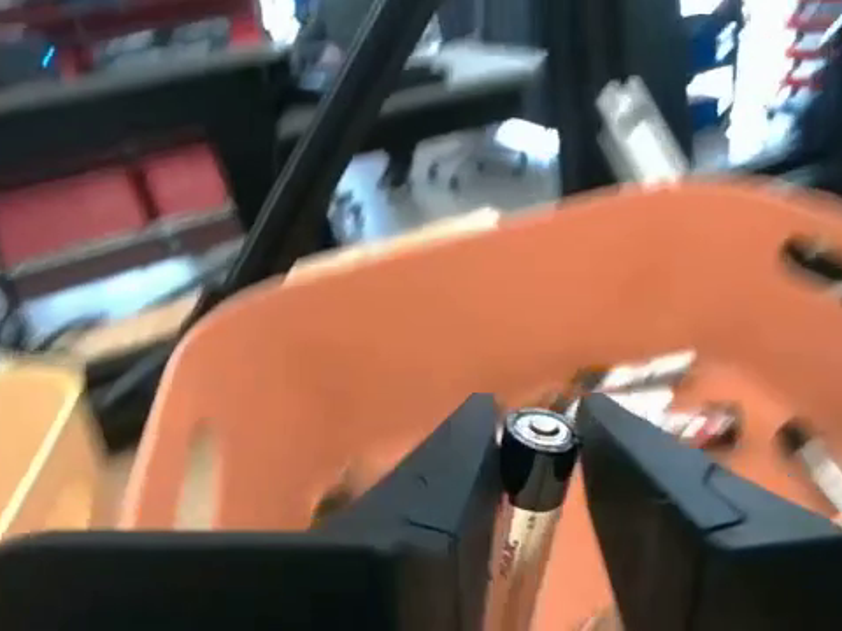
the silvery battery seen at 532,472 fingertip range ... 2.1 cm
